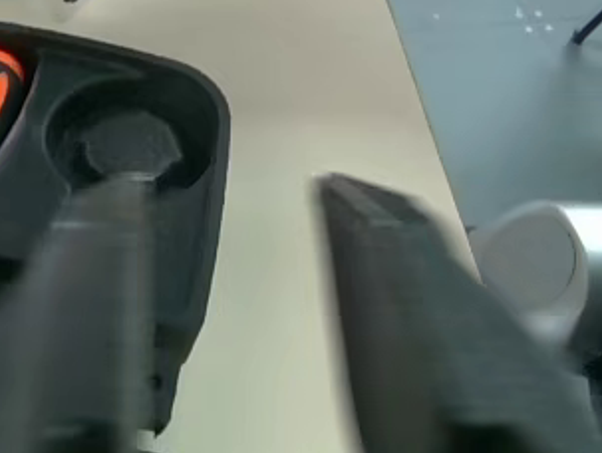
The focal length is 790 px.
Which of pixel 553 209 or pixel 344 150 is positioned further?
pixel 553 209

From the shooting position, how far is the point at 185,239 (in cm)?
23.9

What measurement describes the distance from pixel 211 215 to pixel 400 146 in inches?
3.83

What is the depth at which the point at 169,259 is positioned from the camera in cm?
23.4

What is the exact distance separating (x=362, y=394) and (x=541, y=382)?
0.018 m

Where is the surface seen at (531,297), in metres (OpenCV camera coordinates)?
(0.115, 0.035, 0.428)

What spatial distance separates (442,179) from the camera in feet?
0.994

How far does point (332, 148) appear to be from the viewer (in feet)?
0.987

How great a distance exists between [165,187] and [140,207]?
17.1 cm

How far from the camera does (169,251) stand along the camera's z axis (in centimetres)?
23.6

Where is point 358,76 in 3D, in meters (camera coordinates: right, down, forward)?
(0.023, -0.062, 0.327)

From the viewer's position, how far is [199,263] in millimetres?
233

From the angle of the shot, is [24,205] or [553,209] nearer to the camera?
[24,205]

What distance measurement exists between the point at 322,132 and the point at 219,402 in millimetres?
116

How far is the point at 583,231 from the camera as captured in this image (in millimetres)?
407

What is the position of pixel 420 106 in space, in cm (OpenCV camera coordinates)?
(4.7, -4.8, 32.4)

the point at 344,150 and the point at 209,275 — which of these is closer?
the point at 209,275

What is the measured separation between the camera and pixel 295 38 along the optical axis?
0.333m

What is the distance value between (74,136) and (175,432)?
10.3 cm

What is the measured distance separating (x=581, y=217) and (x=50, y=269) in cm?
37.7

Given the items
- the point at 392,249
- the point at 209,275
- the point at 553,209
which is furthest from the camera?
the point at 553,209

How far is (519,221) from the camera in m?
0.443

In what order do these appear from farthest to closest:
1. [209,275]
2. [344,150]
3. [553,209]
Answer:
[553,209] → [344,150] → [209,275]
